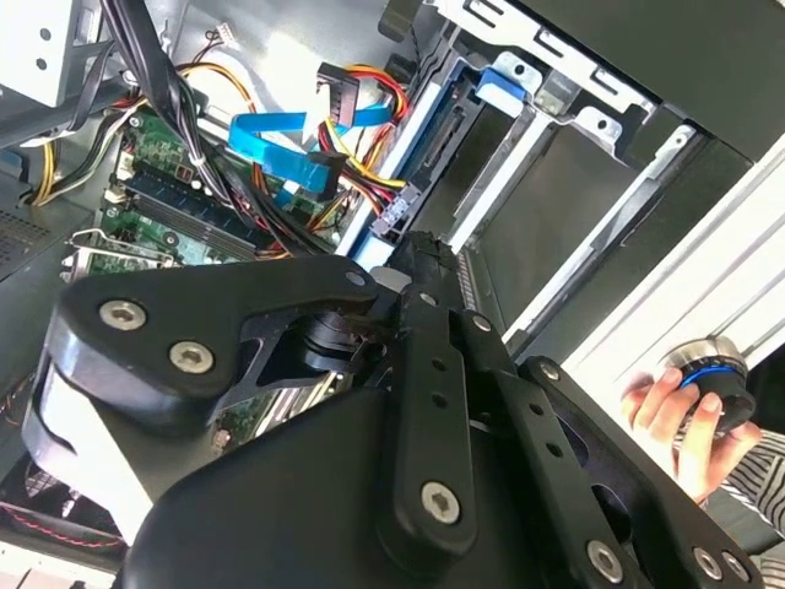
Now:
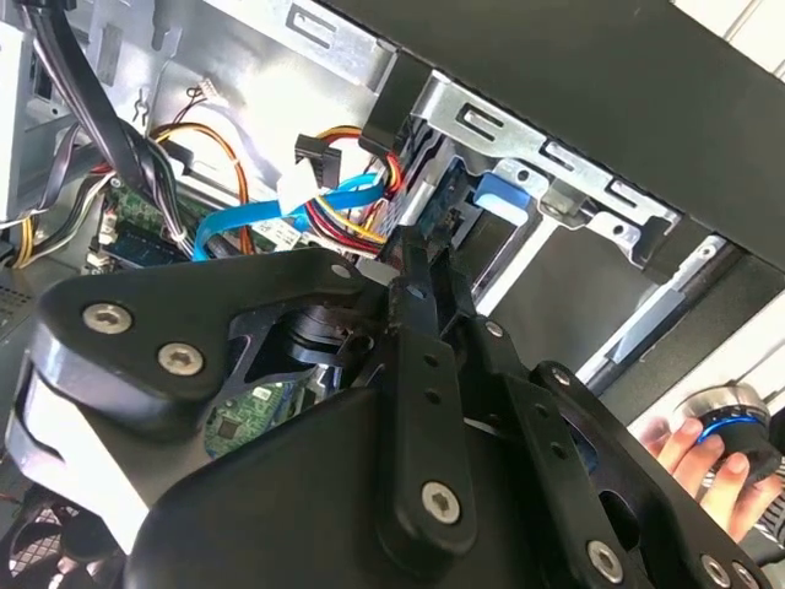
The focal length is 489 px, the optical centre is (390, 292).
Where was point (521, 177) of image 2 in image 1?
[518, 71]
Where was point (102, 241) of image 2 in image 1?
[120, 177]
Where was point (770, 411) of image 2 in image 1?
[748, 364]
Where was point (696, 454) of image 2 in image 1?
[674, 399]
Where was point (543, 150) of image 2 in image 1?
[537, 38]
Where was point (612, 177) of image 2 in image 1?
[597, 65]
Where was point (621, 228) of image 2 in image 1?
[604, 123]
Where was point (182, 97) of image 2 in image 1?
[201, 39]
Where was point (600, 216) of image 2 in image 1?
[586, 111]
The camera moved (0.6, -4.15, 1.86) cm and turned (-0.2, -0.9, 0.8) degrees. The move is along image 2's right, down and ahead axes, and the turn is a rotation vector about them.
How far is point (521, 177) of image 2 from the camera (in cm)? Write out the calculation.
Match in image 1: (518, 71)
Lens distortion: small
Corrected for the turn = (518, 71) rotated by (0.2, 0.9, -0.8) degrees = (523, 66)
Shift in y = 66 - 177 = -111 px
Pixels from centre = 66 - 292 = -226 px
Depth = (focal length * move down - pixels from centre * move ahead) / shift = (489 * (-4.15) - (-226) * 1.86) / (-111) = (-2029.35 - (-420.36)) / (-111) = -1608.99 / (-111) = 14.5 cm
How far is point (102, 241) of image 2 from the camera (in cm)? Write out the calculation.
Match in image 1: (120, 177)
Lens distortion: small
Corrected for the turn = (120, 177) rotated by (0.2, 0.9, -0.8) degrees = (128, 180)
Shift in y = 180 - 241 = -61 px
Pixels from centre = 180 - 292 = -112 px
Depth = (focal length * move down - pixels from centre * move ahead) / shift = (489 * (-4.15) - (-112) * 1.86) / (-61) = (-2029.35 - (-208.32)) / (-61) = -1821.03 / (-61) = 29.9 cm
